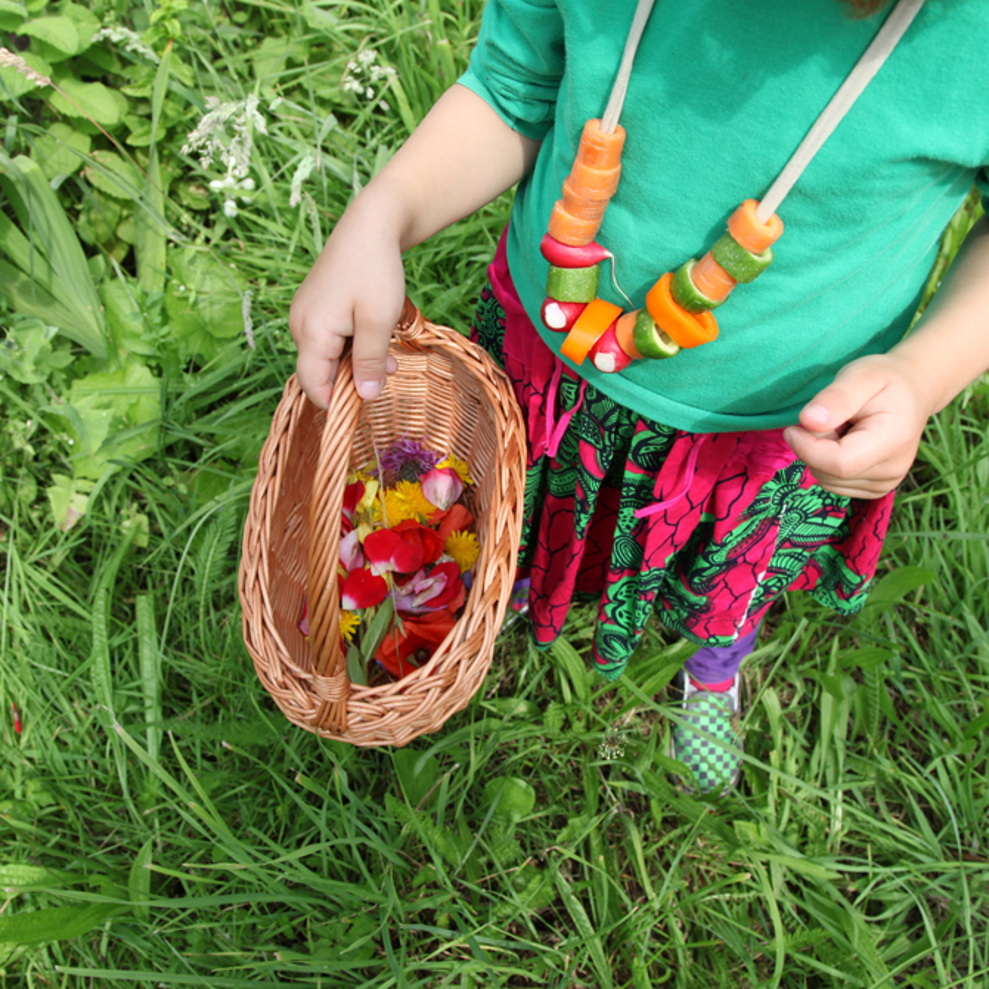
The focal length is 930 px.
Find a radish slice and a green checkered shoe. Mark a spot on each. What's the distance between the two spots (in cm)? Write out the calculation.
Radish slice: pixel (571, 253), depth ~ 50.2 cm
Green checkered shoe: pixel (707, 734), depth ~ 78.2 cm
Difference across the image ~ 35.8 cm
Depth difference = 78.2 - 50.2 = 28.0 cm
Straight-line distance = sqrt(difference across the image**2 + depth difference**2) = sqrt(35.8**2 + 28.0**2) = 45.4 cm
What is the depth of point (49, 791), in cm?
76.9
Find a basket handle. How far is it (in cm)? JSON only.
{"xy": [328, 532], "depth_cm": 53.7}
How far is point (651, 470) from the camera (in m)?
0.619
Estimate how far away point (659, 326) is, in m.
0.495
